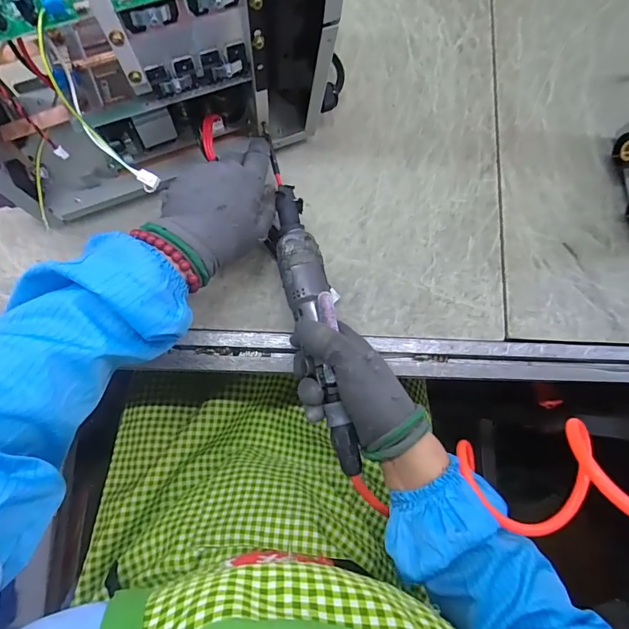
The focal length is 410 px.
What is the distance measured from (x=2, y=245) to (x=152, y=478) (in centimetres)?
28.9

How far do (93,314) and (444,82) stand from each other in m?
0.465

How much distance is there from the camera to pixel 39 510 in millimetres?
257

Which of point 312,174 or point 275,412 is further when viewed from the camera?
point 275,412

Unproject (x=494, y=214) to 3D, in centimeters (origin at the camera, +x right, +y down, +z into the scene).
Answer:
(20.5, -11.4, 47.1)

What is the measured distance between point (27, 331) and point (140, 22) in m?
0.218

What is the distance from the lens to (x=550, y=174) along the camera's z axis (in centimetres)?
48.4

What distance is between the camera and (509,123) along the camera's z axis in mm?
490

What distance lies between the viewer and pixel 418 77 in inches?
19.34

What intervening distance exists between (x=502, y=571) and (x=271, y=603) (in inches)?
7.40

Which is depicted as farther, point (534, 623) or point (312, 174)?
point (312, 174)

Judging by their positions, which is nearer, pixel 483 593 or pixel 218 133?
pixel 483 593

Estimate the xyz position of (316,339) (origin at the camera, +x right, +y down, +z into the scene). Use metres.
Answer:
(0.002, 0.020, 0.333)

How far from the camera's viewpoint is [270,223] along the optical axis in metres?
0.394

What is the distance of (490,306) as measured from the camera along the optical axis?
453 mm

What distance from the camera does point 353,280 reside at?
1.452ft

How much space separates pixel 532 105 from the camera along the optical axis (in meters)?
0.497

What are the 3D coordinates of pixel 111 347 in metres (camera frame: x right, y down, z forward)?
(-0.139, 0.023, 0.283)

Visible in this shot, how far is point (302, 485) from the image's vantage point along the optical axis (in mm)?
469

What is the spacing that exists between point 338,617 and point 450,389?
0.716 meters

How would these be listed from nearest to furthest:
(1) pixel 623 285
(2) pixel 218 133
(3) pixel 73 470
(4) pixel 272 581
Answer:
(4) pixel 272 581
(2) pixel 218 133
(1) pixel 623 285
(3) pixel 73 470

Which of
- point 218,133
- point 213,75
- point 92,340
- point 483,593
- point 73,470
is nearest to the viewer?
point 92,340

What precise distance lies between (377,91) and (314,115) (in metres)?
0.118
